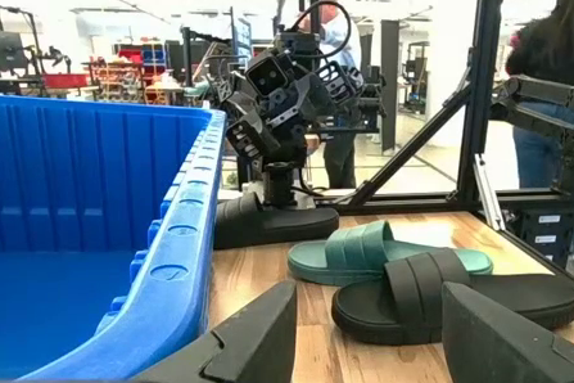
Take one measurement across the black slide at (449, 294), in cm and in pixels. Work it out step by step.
Physical span ≈ 26.8 cm
Opposite edges: (331, 308), (566, 281)
Apparent span = √((566 - 331)² + (308 - 281)²) = 237 px
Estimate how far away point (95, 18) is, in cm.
524.7
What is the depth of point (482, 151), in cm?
77.4
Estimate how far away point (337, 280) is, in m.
0.508
